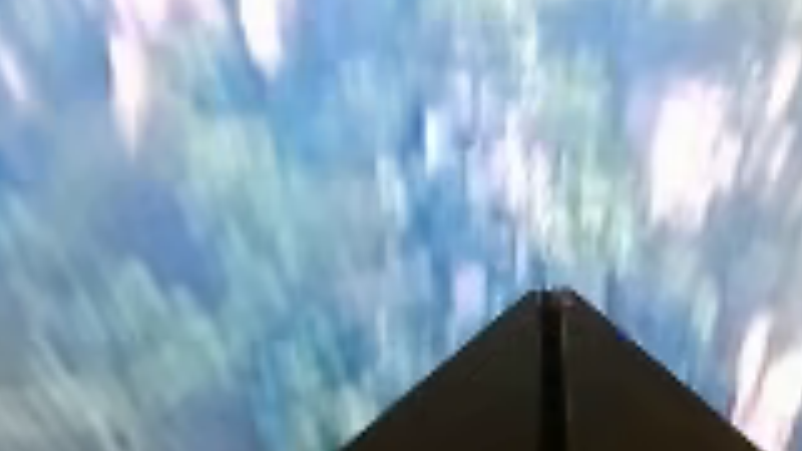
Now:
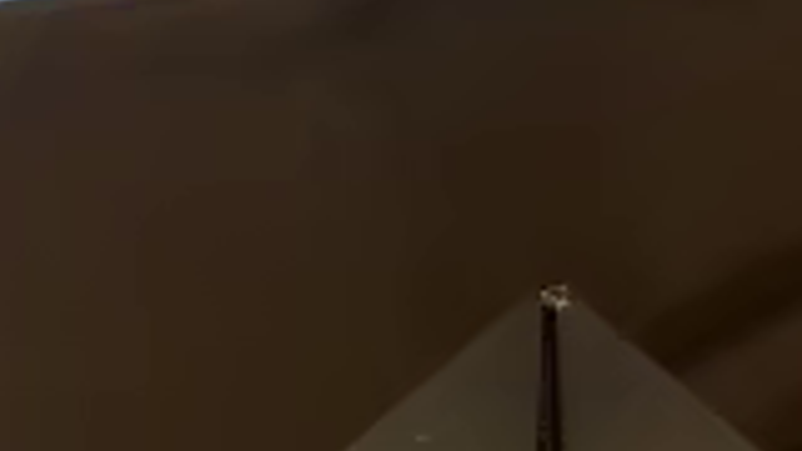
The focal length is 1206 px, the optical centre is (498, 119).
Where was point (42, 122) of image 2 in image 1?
out of view
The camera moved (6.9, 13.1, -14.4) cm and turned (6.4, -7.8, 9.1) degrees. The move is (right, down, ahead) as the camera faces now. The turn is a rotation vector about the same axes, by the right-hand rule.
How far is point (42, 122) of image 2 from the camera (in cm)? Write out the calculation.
Same point in image 1: out of view, so can't triangulate
Estimated depth ≈ 37.0 cm
